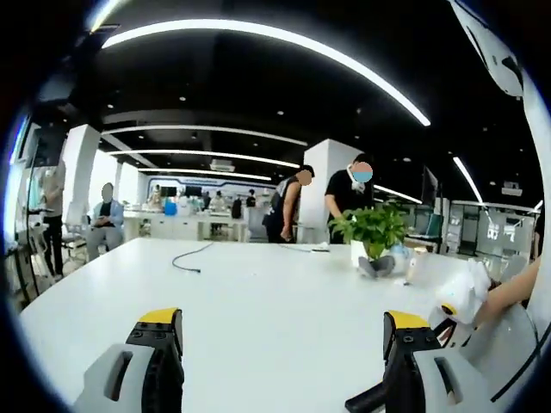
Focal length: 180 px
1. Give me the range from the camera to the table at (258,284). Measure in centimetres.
It's roughly 54.8 centimetres from the lens.
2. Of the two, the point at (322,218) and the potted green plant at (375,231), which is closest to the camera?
Should be the potted green plant at (375,231).
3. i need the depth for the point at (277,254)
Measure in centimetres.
Estimated at 97.7 centimetres.
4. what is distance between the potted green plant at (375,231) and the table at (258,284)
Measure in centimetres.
~52.3 centimetres
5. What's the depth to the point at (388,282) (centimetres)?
About 60.6 centimetres.
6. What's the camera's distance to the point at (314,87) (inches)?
The camera is 80.0 inches from the point at (314,87).
